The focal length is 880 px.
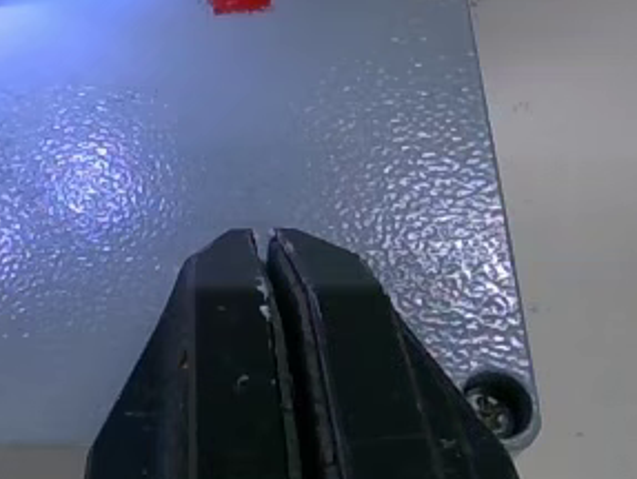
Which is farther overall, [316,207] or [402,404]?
[316,207]

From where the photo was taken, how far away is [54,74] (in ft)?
0.37

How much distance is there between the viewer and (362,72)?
11.9 cm

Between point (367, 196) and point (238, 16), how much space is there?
0.03 meters

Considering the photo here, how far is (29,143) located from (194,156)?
22mm

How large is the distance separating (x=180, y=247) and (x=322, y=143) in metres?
0.02

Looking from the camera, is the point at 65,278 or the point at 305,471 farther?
the point at 65,278

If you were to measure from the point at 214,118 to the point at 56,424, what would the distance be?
0.145ft

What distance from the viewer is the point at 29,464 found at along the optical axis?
0.10 m

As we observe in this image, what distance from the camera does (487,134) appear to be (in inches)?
4.62

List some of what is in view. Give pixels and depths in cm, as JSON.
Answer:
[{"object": "grey lid", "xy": [200, 167], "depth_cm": 10.9}]

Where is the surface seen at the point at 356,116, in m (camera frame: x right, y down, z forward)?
(0.005, -0.016, 0.115)

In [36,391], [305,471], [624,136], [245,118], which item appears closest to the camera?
[305,471]

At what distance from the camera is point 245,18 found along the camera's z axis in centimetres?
12.1

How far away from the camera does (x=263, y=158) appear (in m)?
0.11

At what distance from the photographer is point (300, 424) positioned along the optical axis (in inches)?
2.76

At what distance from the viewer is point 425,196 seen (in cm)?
11.1

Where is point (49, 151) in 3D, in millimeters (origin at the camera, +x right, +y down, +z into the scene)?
(-35, -11, 108)
